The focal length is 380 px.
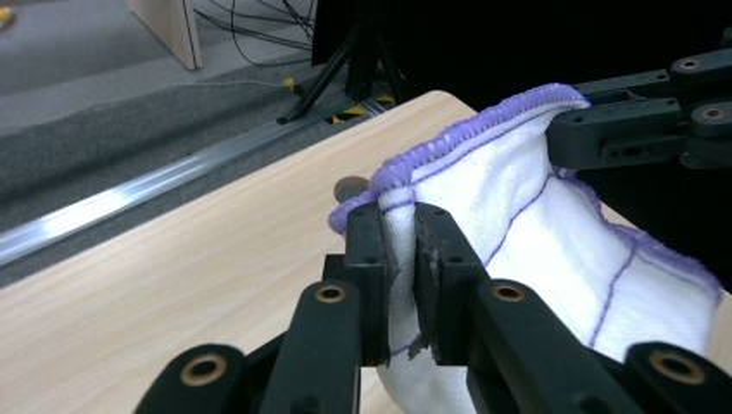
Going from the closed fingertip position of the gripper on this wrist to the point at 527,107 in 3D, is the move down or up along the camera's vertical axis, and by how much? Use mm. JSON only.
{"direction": "up", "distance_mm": 39}

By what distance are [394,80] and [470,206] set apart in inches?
53.92

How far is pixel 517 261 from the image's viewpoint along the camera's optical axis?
10.8cm

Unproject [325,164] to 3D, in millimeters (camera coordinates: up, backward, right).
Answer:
(47, -422, -44)

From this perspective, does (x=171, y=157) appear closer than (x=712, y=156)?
No

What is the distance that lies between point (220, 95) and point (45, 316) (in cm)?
129.2

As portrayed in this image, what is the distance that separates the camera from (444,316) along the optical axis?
0.243ft

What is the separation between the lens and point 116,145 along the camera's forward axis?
1188mm

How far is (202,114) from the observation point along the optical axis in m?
1.344

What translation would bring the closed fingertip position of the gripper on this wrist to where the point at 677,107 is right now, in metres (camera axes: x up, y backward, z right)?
(0.039, -0.008, 0.091)

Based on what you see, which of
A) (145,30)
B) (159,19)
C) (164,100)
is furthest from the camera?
(145,30)

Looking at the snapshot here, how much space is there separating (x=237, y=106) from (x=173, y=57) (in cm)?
39.4

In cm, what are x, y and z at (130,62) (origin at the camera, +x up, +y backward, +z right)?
(55.9, -144.7, -91.3)

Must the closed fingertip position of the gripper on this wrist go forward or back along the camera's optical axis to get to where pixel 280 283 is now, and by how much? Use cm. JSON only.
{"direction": "forward", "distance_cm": 21.3}

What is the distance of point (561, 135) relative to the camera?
13.6 centimetres

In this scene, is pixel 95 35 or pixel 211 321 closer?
pixel 211 321

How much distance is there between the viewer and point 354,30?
1.285 metres

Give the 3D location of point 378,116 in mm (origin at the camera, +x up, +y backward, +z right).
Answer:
(118, -492, 19)

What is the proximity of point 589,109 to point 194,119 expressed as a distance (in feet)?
4.577

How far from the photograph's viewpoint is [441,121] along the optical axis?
1.674 ft

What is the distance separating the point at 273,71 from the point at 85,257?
55.43 inches

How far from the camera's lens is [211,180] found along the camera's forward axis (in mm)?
1175

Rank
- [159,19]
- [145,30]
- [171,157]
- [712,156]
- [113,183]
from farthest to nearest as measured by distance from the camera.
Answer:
[145,30] → [159,19] → [171,157] → [113,183] → [712,156]

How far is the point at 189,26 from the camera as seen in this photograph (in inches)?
53.25

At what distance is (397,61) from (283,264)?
1.191 m

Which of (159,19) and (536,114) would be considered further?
(159,19)

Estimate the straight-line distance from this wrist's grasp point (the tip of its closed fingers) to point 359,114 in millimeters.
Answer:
1410
